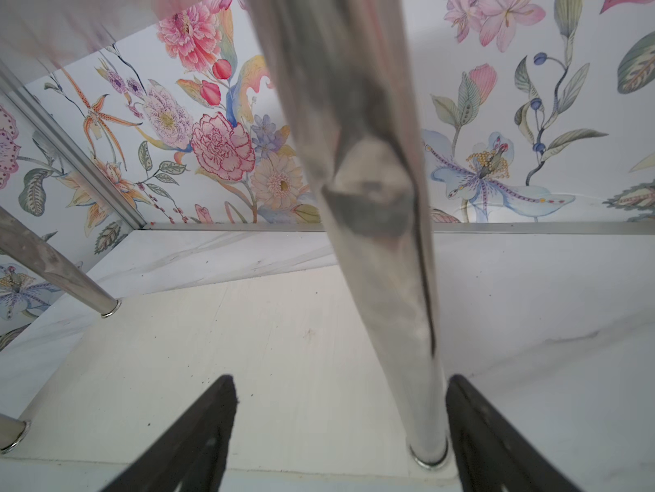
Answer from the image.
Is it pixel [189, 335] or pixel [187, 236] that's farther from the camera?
Pixel [187, 236].

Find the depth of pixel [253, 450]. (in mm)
241 mm.

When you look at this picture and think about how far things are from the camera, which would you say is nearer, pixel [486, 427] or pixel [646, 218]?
Pixel [486, 427].

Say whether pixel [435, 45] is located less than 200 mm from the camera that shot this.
No.

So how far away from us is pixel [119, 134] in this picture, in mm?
621 mm.

